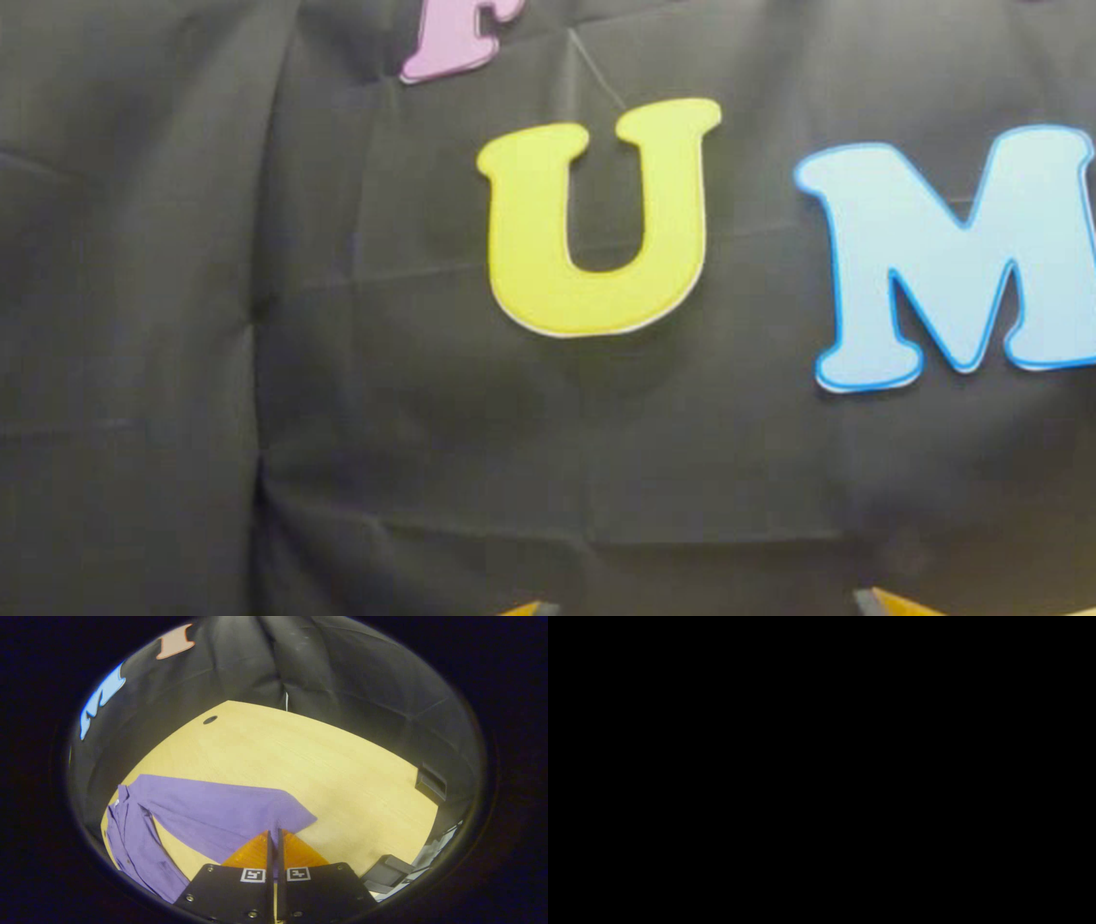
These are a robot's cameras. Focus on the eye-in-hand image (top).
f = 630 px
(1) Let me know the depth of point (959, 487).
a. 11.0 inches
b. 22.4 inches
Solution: b
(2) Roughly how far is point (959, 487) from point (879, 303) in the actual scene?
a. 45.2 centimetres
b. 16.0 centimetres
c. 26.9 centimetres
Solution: c
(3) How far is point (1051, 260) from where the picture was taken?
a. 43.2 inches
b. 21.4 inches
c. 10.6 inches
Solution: b
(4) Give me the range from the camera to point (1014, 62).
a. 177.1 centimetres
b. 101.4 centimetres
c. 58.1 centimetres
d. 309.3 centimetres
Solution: c
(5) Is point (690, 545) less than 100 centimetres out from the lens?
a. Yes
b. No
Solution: a
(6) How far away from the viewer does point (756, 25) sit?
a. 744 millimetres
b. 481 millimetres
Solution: a
